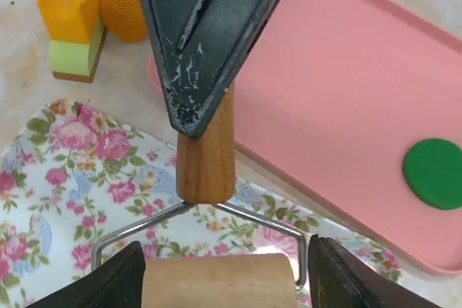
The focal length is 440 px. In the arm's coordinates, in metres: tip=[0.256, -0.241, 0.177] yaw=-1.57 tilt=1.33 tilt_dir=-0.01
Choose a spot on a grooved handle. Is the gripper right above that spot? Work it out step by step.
Grooved handle: at (205, 154)
Where the gripper would land: (224, 303)
Offset right in the image ≈ -0.011 m
Offset up in the image ≈ 0.053 m
Image right, in the arm's axes = (cos(yaw), sin(yaw)) = (cos(-1.57), sin(-1.57)) = (0.001, -1.000)
Image up, in the arm's axes = (-sin(yaw), cos(yaw)) = (1.000, 0.001)
Move = offset right × image right + offset up × image up = -0.011 × (0.001, -1.000) + 0.053 × (1.000, 0.001) = (0.053, 0.011) m
New position = tip + move = (0.256, -0.241) + (0.053, 0.011) = (0.309, -0.230) m
Length of the move = √(0.053² + 0.011²) = 0.054 m
Lined up (within 0.02 m)? 0.054 ≥ 0.02, so no
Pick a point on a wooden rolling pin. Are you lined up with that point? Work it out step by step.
Wooden rolling pin: at (208, 294)
Where the gripper would land: (224, 303)
Offset right in the image ≈ -0.008 m
Offset up in the image ≈ 0.004 m
Image right, in the arm's axes = (cos(yaw), sin(yaw)) = (cos(-1.57), sin(-1.57)) = (0.001, -1.000)
Image up, in the arm's axes = (-sin(yaw), cos(yaw)) = (1.000, 0.001)
Move = offset right × image right + offset up × image up = -0.008 × (0.001, -1.000) + 0.004 × (1.000, 0.001) = (0.004, 0.008) m
New position = tip + move = (0.256, -0.241) + (0.004, 0.008) = (0.260, -0.233) m
Length of the move = √(0.004² + 0.008²) = 0.009 m
Lined up (within 0.02 m)? 0.009 < 0.02, so yes
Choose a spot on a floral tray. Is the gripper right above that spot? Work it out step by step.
Floral tray: at (81, 177)
Where the gripper would land: (224, 303)
Offset right in the image ≈ -0.106 m
Offset up in the image ≈ 0.105 m
Image right, in the arm's axes = (cos(yaw), sin(yaw)) = (cos(-1.57), sin(-1.57)) = (0.001, -1.000)
Image up, in the arm's axes = (-sin(yaw), cos(yaw)) = (1.000, 0.001)
Move = offset right × image right + offset up × image up = -0.106 × (0.001, -1.000) + 0.105 × (1.000, 0.001) = (0.105, 0.106) m
New position = tip + move = (0.256, -0.241) + (0.105, 0.106) = (0.361, -0.135) m
Length of the move = √(0.105² + 0.106²) = 0.149 m
Lined up (within 0.02 m)? 0.149 ≥ 0.02, so no
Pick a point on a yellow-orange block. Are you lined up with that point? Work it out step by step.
Yellow-orange block: at (69, 4)
Where the gripper would land: (224, 303)
Offset right in the image ≈ -0.118 m
Offset up in the image ≈ 0.217 m
Image right, in the arm's axes = (cos(yaw), sin(yaw)) = (cos(-1.57), sin(-1.57)) = (0.001, -1.000)
Image up, in the arm's axes = (-sin(yaw), cos(yaw)) = (1.000, 0.001)
Move = offset right × image right + offset up × image up = -0.118 × (0.001, -1.000) + 0.217 × (1.000, 0.001) = (0.217, 0.118) m
New position = tip + move = (0.256, -0.241) + (0.217, 0.118) = (0.473, -0.123) m
Length of the move = √(0.217² + 0.118²) = 0.247 m
Lined up (within 0.02 m)? 0.247 ≥ 0.02, so no
